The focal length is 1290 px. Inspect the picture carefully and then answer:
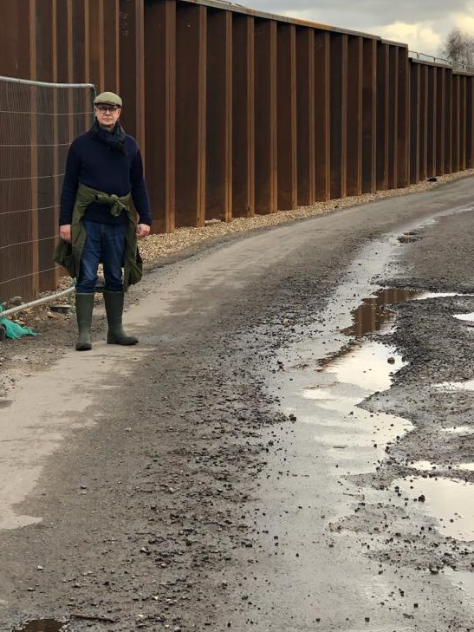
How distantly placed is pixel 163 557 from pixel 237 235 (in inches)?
560

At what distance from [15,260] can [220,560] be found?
6.58 meters

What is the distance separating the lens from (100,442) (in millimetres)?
6388

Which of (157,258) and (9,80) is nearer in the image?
(9,80)

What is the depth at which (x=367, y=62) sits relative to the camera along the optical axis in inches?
1185

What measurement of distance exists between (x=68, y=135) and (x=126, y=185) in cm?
313

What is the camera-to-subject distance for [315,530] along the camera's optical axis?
5028mm

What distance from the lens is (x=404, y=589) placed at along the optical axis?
4.40 metres

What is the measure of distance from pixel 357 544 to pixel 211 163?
17175 mm

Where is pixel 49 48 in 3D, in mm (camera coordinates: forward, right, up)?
(12419, -1815, 2599)

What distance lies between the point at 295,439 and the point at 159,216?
12.9 m

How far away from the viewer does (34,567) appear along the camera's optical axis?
461 centimetres

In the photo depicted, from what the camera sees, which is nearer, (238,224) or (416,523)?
(416,523)

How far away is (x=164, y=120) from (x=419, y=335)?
10623 millimetres

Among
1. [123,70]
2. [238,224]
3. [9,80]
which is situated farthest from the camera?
[238,224]

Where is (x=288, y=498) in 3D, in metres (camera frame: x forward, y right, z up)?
(5.43, 0.22, -0.77)

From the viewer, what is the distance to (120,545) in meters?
4.84

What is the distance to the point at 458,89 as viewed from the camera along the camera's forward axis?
1628 inches

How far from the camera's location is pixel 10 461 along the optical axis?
6.06 m

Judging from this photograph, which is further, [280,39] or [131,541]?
[280,39]

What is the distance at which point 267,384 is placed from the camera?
25.4ft

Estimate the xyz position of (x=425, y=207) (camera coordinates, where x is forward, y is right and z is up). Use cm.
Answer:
(2198, 320, 184)

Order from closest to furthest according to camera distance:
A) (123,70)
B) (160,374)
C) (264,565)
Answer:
(264,565)
(160,374)
(123,70)
